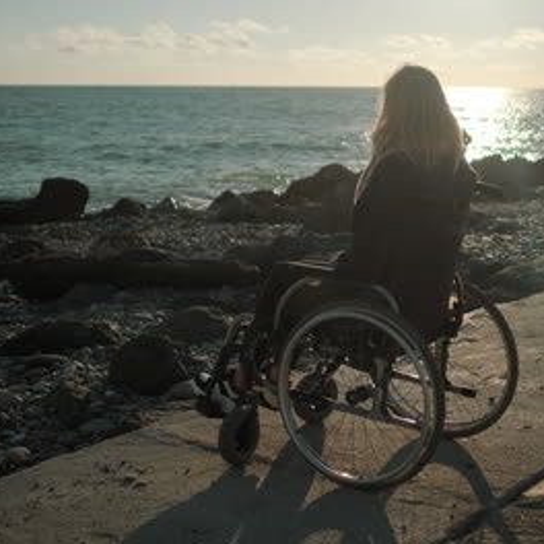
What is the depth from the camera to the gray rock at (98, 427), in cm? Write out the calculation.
Opposite edges: (79, 431), (112, 422)
Physical span parallel to the image plane ≈ 17.2 cm
Apparent span = sqrt((112 - 79)^2 + (431 - 422)^2) = 34 px
Focal length ≈ 1020 px
Distance from the camera = focal length * physical span / apparent span = 1020 * 17.2 / 34 = 516.0 cm
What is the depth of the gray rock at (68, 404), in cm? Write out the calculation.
Opposite edges: (69, 381), (69, 427)
Physical span parallel to the image plane ≈ 24.3 cm
Apparent span = 427 - 381 = 46 px
Distance from the camera = focal length * physical span / apparent span = 1020 * 24.3 / 46 = 538.8 cm
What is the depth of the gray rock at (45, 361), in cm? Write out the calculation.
Opposite edges: (22, 361), (69, 361)
Physical span parallel to the image plane ≈ 30.2 cm
Apparent span = 69 - 22 = 47 px
Distance from the camera = focal length * physical span / apparent span = 1020 * 30.2 / 47 = 655.4 cm
